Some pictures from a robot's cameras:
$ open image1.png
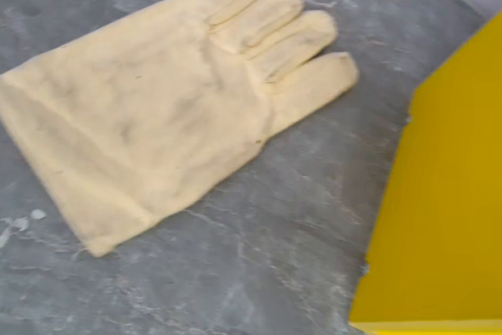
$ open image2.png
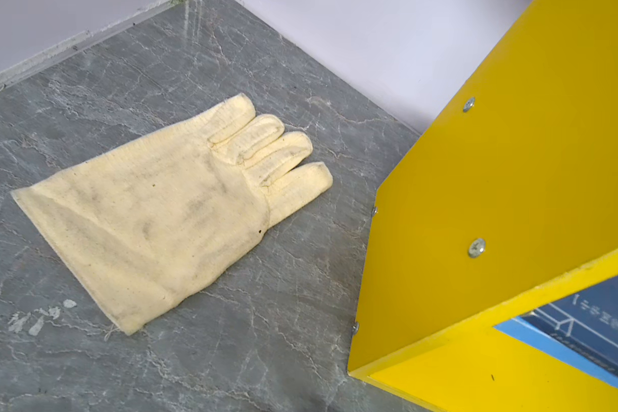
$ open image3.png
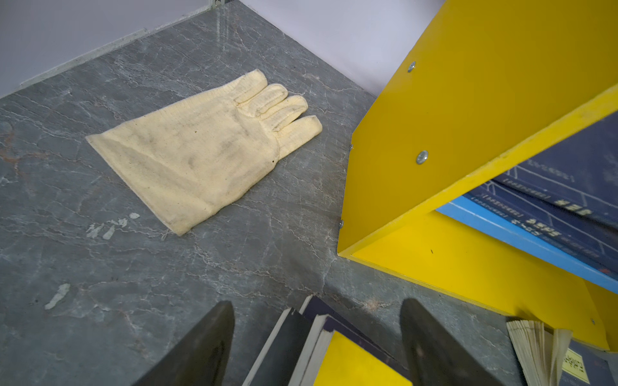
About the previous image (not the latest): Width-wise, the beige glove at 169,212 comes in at 13.8 cm.
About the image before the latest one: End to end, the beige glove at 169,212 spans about 23.0 cm.
